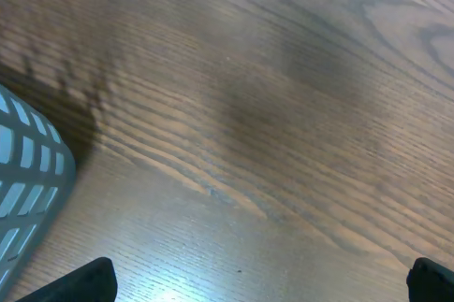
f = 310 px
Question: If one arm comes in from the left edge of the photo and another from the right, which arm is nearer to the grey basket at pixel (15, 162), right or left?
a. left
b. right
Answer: a

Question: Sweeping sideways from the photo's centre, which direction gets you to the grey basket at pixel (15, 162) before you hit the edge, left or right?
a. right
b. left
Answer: b

